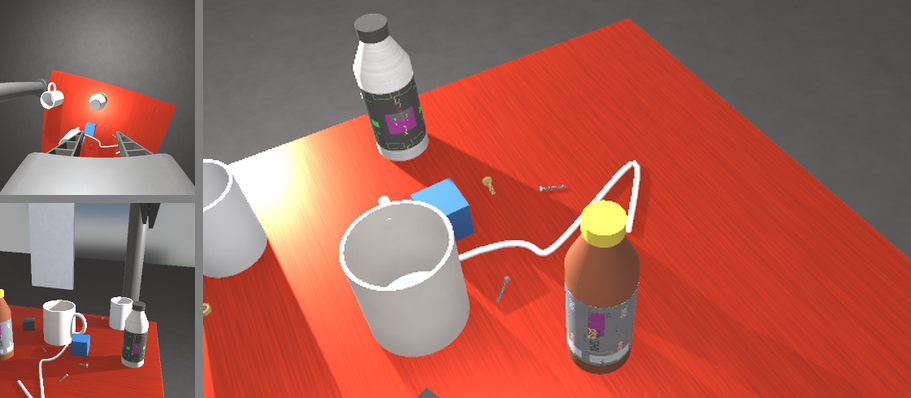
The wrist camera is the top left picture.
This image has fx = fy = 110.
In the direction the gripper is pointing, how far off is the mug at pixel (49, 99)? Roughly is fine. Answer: Close to 33 centimeters.
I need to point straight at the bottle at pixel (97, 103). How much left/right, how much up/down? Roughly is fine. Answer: Jog 1 centimeter to the left and 0 centimeters up.
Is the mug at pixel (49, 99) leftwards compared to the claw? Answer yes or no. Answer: Yes
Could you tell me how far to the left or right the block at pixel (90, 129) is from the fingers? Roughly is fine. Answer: Close to 4 centimeters to the left.
